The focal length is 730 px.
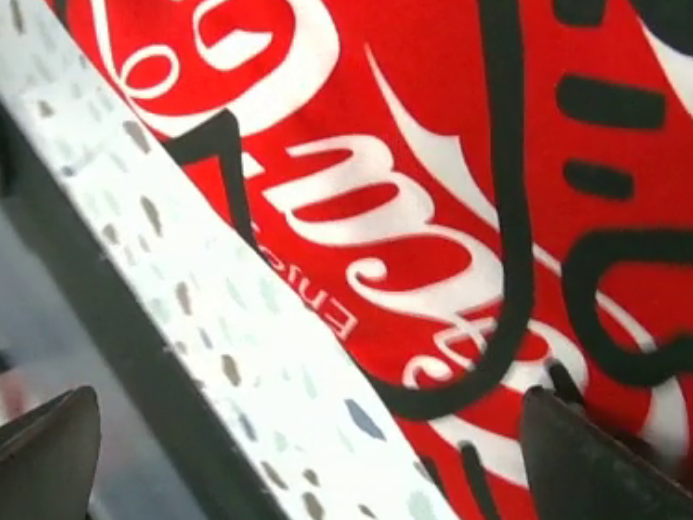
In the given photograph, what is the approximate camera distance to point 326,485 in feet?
0.97

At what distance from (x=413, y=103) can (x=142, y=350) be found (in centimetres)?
31.6

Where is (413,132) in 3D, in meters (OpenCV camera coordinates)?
(0.013, -0.024, 0.142)

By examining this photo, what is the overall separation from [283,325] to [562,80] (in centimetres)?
17.2

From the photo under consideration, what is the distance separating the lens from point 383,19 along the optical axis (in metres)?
0.14

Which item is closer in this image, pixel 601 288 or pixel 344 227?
pixel 601 288

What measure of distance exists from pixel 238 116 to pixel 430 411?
0.273ft

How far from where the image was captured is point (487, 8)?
118 millimetres

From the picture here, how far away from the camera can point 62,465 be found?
12.1 centimetres

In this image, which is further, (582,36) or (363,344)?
(363,344)

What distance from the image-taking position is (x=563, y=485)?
0.13 meters

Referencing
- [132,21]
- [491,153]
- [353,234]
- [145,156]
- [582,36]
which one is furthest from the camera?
[145,156]

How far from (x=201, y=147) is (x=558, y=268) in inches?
3.87

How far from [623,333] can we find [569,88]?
0.04 meters

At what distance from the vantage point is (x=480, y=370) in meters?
0.16

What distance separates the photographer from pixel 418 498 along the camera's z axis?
9.45 inches

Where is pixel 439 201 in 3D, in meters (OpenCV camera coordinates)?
(0.018, -0.011, 0.145)

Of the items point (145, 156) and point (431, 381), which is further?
point (145, 156)

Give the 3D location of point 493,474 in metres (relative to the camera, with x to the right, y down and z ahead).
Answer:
(0.032, 0.047, 0.160)

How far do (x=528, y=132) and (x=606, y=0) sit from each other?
2.5cm

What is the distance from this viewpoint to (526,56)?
0.12m

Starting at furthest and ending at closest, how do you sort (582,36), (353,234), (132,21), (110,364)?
(110,364), (132,21), (353,234), (582,36)

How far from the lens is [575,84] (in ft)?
0.36
